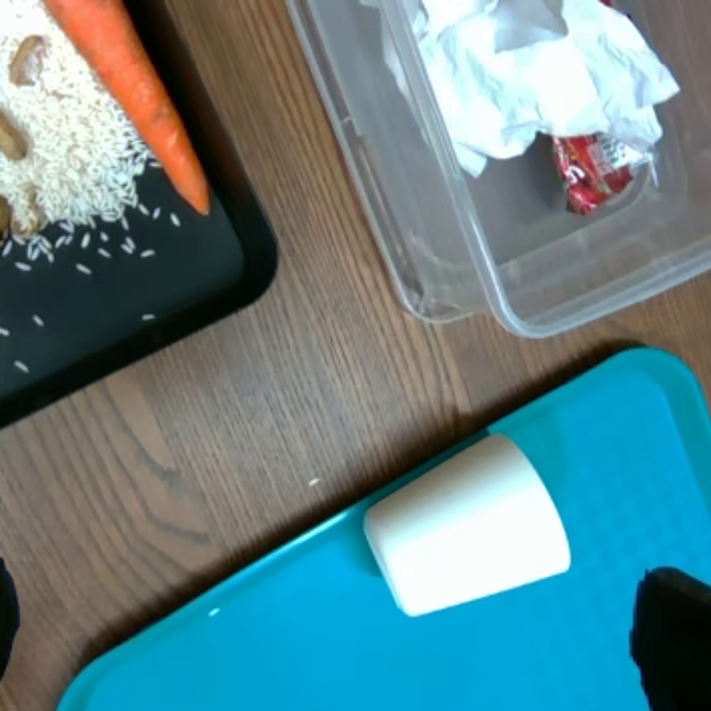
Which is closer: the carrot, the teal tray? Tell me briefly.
It looks like the carrot is nearer.
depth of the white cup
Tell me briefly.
I'd say 32 centimetres.
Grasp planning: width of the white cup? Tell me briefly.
Approximately 9 centimetres.
